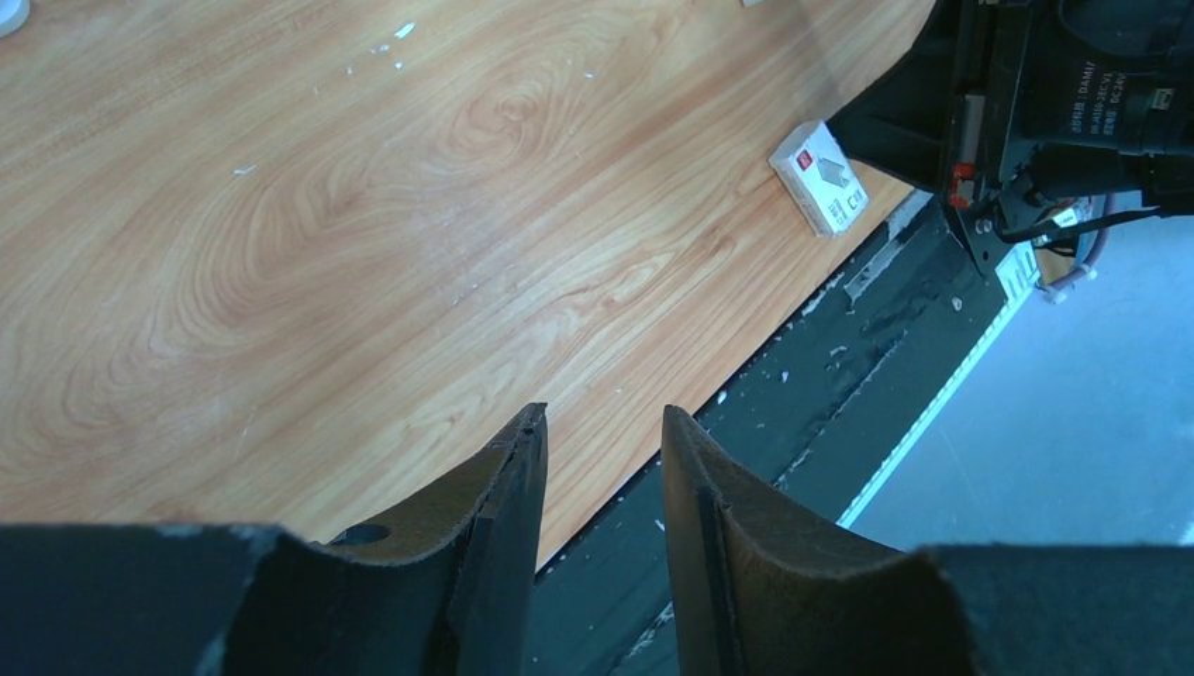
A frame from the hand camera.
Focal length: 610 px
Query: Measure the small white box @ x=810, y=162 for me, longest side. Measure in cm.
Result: about 6 cm
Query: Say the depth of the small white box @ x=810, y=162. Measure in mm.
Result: about 311 mm
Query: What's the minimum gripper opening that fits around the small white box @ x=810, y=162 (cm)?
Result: about 3 cm
